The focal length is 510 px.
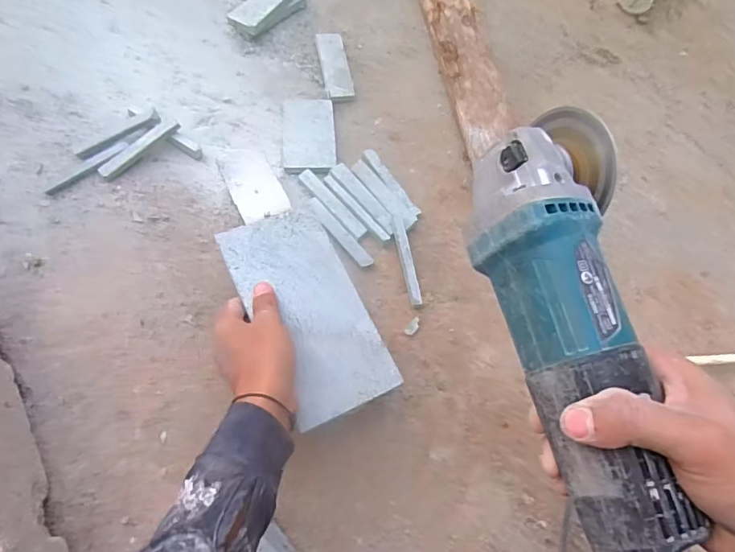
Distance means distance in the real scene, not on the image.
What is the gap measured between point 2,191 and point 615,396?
2.035 ft

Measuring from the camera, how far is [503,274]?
11.63 inches

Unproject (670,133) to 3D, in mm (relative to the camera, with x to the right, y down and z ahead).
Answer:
(375, -176, 637)

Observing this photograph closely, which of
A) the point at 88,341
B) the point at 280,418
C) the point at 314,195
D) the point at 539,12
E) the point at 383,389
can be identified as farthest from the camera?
the point at 539,12

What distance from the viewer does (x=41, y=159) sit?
572mm

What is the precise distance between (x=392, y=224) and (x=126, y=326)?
28.8 cm

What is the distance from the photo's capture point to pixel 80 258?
53.3 cm

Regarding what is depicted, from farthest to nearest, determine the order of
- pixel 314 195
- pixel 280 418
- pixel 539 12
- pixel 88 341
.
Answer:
pixel 539 12, pixel 314 195, pixel 88 341, pixel 280 418

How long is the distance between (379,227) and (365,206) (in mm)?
29

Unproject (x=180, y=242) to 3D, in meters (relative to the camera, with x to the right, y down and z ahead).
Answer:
(-0.197, -0.035, 0.542)

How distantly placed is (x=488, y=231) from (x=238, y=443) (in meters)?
0.21

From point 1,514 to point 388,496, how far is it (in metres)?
0.30

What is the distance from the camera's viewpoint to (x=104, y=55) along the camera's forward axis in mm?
639

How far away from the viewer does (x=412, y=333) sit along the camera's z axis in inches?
20.41

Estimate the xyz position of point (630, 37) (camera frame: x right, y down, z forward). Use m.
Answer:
(0.355, -0.323, 0.695)

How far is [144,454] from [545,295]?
1.269 feet

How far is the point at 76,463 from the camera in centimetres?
45.9

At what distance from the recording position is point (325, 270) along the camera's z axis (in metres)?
0.49

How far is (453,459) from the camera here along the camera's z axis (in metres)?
0.48

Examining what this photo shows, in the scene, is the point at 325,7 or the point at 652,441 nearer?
the point at 652,441

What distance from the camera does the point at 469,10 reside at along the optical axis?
0.64 metres

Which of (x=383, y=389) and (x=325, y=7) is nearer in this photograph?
(x=383, y=389)

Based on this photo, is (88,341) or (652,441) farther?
(88,341)
